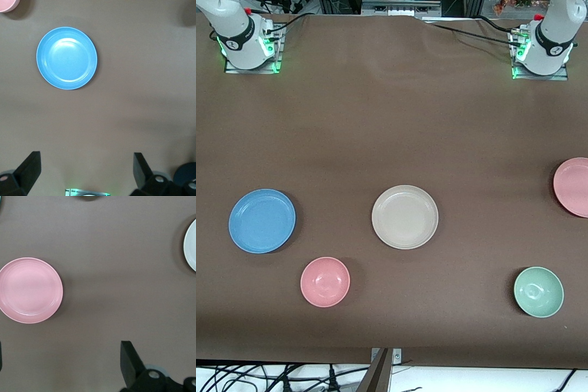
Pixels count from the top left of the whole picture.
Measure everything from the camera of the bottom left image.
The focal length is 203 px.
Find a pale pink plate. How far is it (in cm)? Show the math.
Location: (29, 290)
Endpoints: (28, 257), (28, 323)
Span in the image = 323 - 257 = 66 px
Physical span ≈ 19.6 cm
Distance = focal length * physical span / span in the image = 203 * 19.6 / 66 = 60.3 cm
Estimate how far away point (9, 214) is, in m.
0.569
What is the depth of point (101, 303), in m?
0.622
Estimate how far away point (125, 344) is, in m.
0.140
